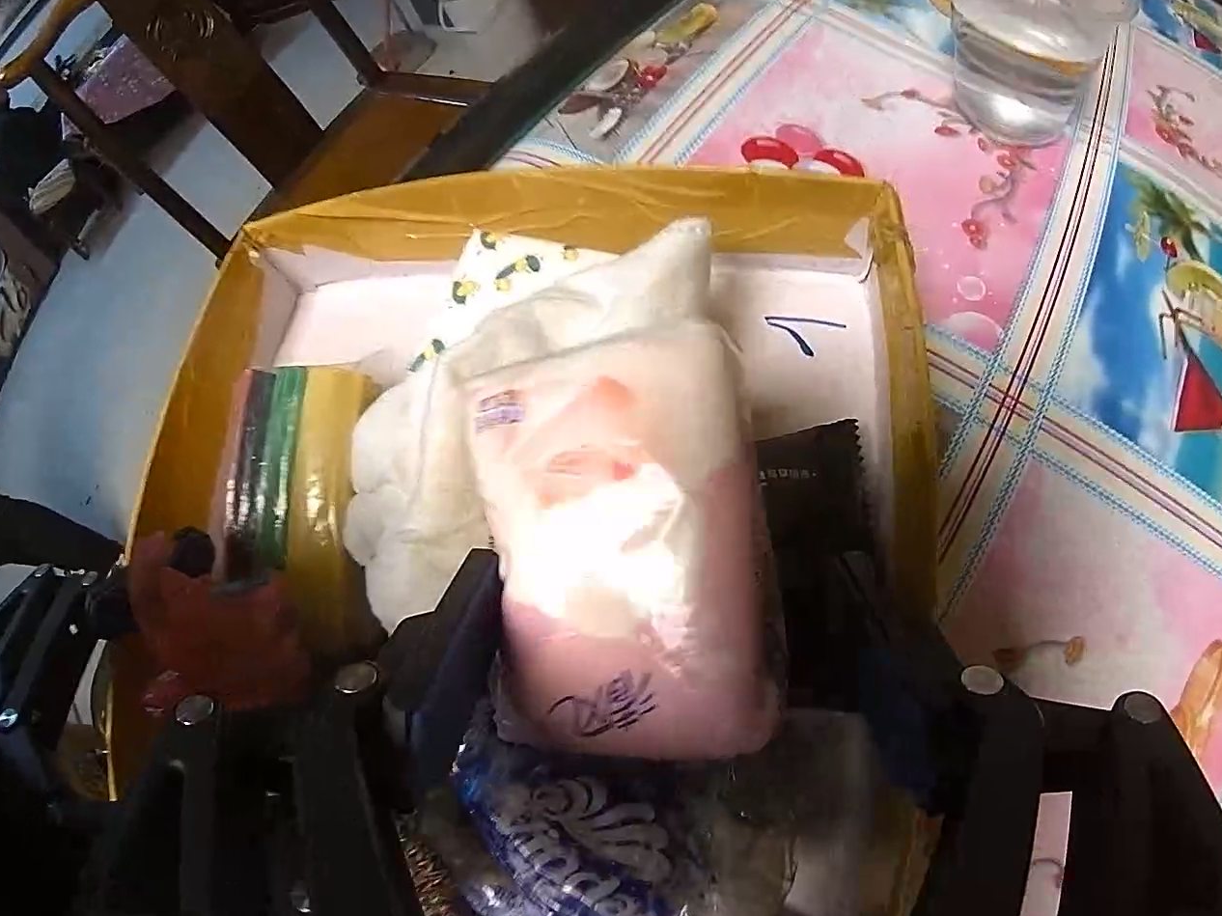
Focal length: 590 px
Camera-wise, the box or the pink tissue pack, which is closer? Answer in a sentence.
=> Checking the box against the pink tissue pack, the one with less depth is the pink tissue pack.
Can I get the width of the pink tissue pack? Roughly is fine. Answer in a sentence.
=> The real-world width of the pink tissue pack is close to 5 centimetres.
